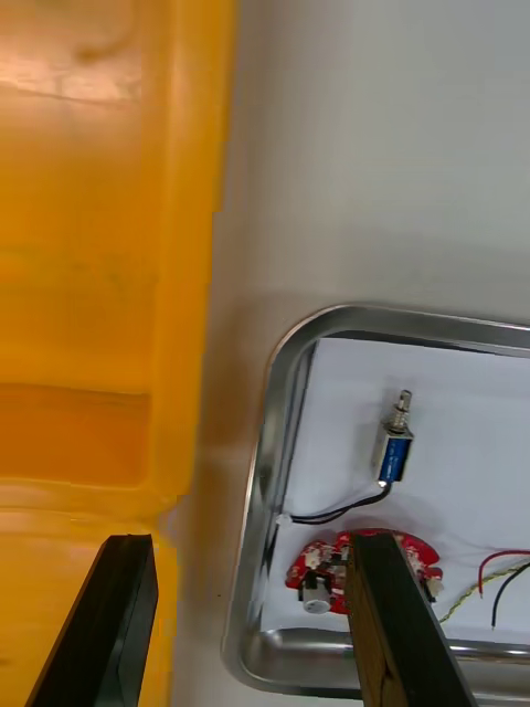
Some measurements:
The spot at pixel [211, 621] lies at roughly 0.29 m from the camera.
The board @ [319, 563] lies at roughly 0.25 m from the camera.
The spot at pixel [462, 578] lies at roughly 0.28 m from the camera.
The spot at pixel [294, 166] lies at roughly 0.19 m from the camera.
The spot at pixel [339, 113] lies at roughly 0.18 m from the camera.
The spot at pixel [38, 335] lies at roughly 0.21 m from the camera.
